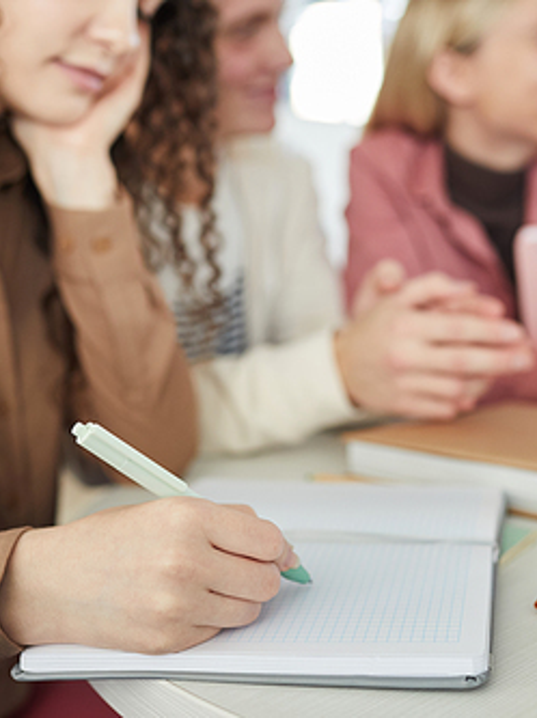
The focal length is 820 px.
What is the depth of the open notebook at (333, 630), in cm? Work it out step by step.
Edges: (24, 651), (491, 660)
Real size ≈ 27.6 cm
Size in pixels = √((491 - 24)² + (660 - 651)²) = 467 px
Distance = focal length · real size / size in pixels = 820 · 27.6 / 467 = 48.5 cm
